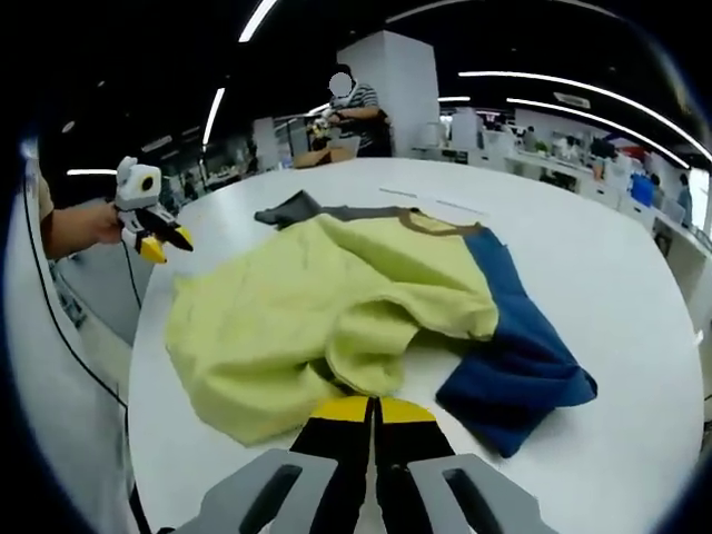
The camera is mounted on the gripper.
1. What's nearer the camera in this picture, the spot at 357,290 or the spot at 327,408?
the spot at 327,408
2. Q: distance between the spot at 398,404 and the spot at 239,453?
10.5 cm
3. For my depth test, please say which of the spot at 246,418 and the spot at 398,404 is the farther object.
the spot at 246,418
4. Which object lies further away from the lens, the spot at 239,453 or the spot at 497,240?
the spot at 497,240
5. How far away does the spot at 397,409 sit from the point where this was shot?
8.7 cm
